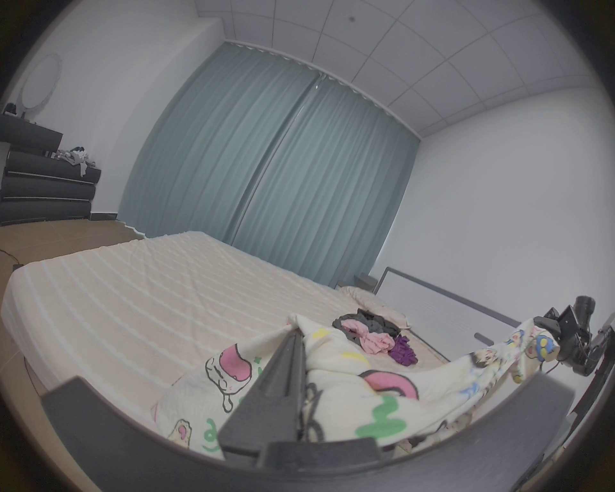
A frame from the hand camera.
How long would a straight line from the surface at (361, 154) to the surface at (263, 210) be, in cm? Tell me briefly. Best guess: 139 centimetres.
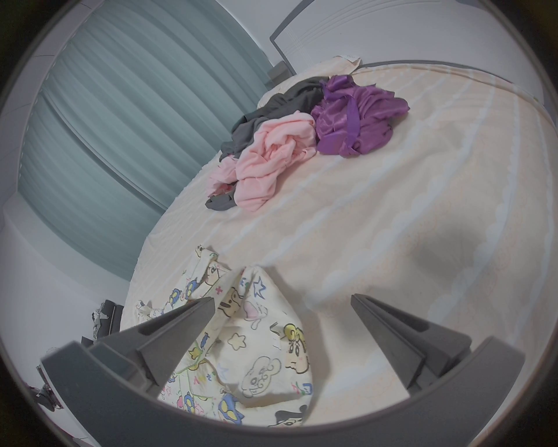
How long would a straight line from the surface at (258, 131) to the surface at (395, 327) be, in cm? Tell me briefly. Best guess: 30 centimetres.
